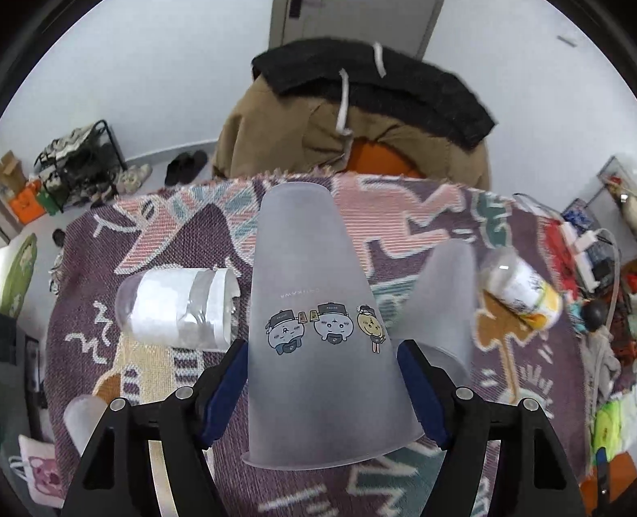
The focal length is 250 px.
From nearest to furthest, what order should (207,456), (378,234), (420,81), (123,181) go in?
1. (207,456)
2. (378,234)
3. (420,81)
4. (123,181)

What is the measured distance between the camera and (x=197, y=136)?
1316mm

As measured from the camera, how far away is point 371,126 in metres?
0.444

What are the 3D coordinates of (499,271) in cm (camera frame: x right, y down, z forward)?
(21.2, 1.1, 23.7)

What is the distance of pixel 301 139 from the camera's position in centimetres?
43.9

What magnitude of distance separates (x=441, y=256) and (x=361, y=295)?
145mm

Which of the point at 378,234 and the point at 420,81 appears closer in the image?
the point at 378,234

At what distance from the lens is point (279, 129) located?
403mm

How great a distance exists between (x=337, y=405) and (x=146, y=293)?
158mm

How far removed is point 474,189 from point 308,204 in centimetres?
30.1

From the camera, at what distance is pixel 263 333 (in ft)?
0.367

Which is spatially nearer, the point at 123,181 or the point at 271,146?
the point at 271,146

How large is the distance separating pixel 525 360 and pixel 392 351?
0.939 feet

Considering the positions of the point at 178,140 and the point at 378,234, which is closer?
the point at 378,234

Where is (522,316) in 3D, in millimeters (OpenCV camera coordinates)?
(265, 69, 238)

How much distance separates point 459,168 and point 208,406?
0.521 metres

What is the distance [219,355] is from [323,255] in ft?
0.460

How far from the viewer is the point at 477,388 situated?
0.677 ft

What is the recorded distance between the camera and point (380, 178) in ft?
0.938

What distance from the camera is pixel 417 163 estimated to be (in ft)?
1.497

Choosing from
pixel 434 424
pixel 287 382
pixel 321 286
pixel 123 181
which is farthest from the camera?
pixel 123 181

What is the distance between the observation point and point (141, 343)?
0.189 metres

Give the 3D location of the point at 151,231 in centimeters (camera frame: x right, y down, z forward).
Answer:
(-19.0, -3.4, 23.9)
